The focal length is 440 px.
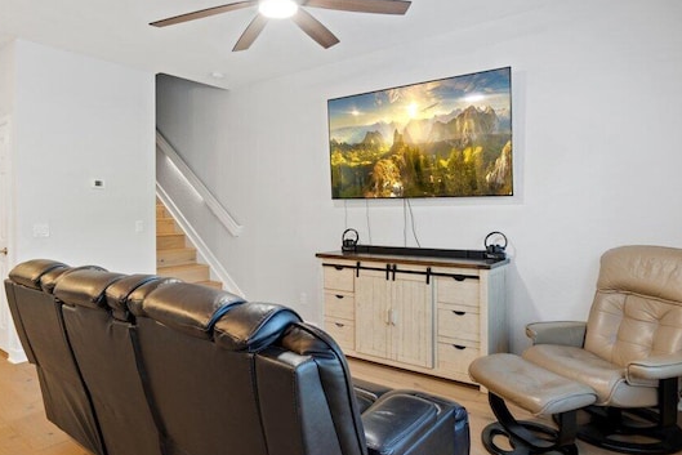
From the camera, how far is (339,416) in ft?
3.77

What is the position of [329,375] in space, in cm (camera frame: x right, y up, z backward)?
(-3, -37, -112)

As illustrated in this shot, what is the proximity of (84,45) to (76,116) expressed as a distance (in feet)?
2.09

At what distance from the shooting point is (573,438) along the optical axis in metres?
2.25

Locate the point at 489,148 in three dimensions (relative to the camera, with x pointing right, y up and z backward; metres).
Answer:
(1.16, 0.62, -3.43)

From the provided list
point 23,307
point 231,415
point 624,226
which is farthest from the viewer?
point 624,226

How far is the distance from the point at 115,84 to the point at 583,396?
4562 millimetres

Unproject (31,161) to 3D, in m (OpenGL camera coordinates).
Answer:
(-2.63, 0.56, -3.66)

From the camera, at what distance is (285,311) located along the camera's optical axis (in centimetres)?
126

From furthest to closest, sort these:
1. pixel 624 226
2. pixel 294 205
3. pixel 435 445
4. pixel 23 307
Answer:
pixel 294 205, pixel 624 226, pixel 23 307, pixel 435 445

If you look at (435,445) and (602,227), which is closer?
(435,445)

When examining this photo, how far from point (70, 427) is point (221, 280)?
308cm

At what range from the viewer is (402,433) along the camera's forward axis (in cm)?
139

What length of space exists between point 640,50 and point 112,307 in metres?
3.43

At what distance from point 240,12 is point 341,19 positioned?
2.51 ft

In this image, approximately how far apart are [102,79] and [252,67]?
1436mm

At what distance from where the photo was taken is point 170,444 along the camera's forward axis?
1.67 metres

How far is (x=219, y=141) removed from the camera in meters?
5.43

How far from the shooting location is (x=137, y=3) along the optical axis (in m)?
2.99

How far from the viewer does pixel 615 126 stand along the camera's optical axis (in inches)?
119

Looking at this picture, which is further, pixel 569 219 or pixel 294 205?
pixel 294 205

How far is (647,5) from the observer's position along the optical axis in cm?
287
